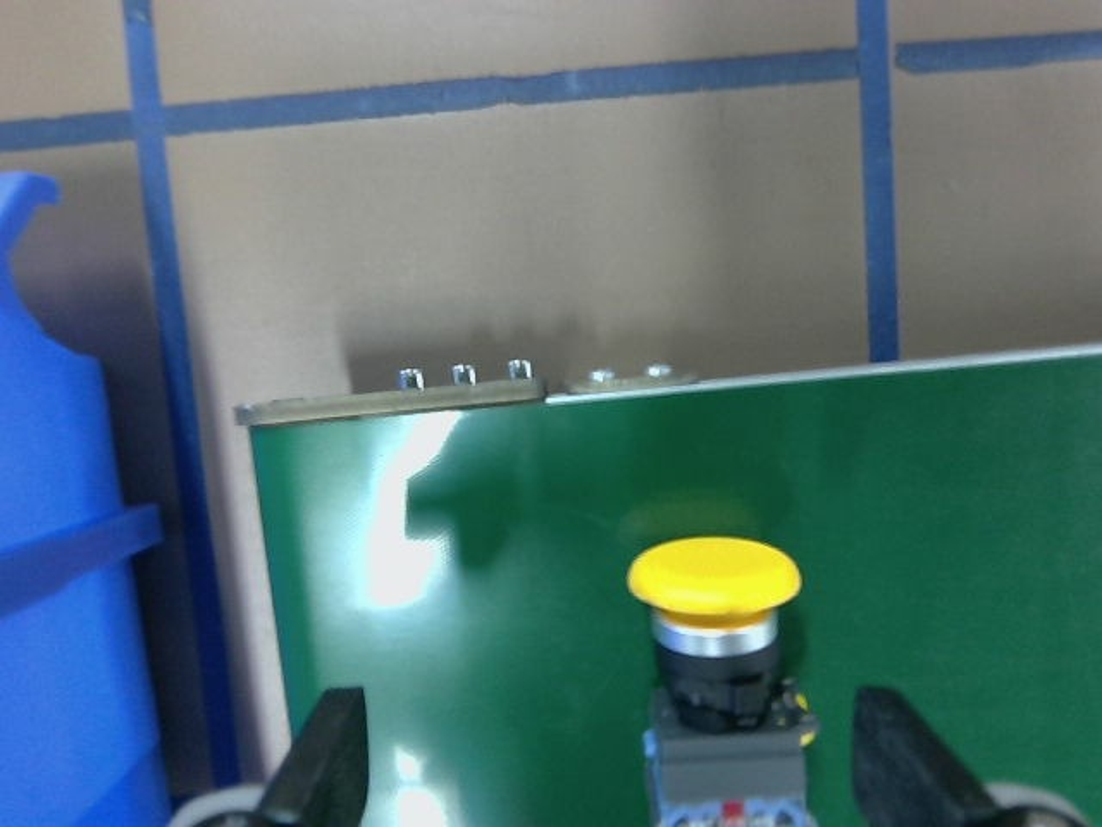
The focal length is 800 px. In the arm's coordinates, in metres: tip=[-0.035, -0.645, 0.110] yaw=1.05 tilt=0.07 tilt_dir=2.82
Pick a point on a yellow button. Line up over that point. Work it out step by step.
Yellow button: at (710, 581)
Spot straight below the gripper: (607, 628)
Offset right in the image ≈ 0.026 m
Offset up in the image ≈ 0.014 m
Image right, in the arm's axes = (cos(yaw), sin(yaw)) = (cos(1.05), sin(1.05)) = (0.498, 0.867)
Image up, in the arm's axes = (-sin(yaw), cos(yaw)) = (-0.867, 0.498)
Move = offset right · image right + offset up · image up = 0.026 · (0.498, 0.867) + 0.014 · (-0.867, 0.498) = (0.001, 0.030) m
New position = tip + move = (-0.035, -0.645) + (0.001, 0.030) = (-0.034, -0.615) m
Distance to move = √(0.001² + 0.030²) = 0.030 m
Lined up to begin with (within 0.02 m)? 0.030 ≥ 0.02, so no
